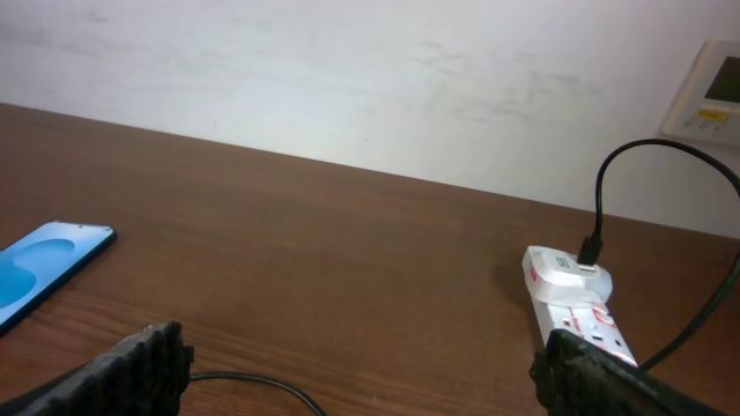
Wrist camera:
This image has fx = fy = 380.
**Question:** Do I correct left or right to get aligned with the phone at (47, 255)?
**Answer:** left

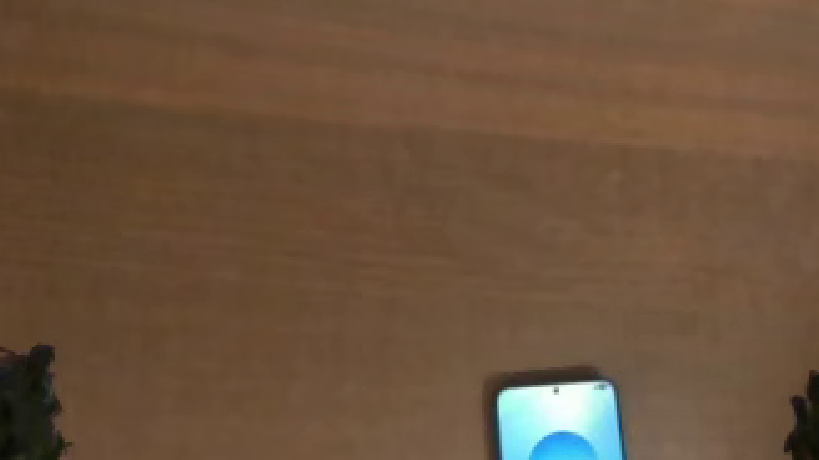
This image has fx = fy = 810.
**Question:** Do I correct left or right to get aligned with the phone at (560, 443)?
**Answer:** right

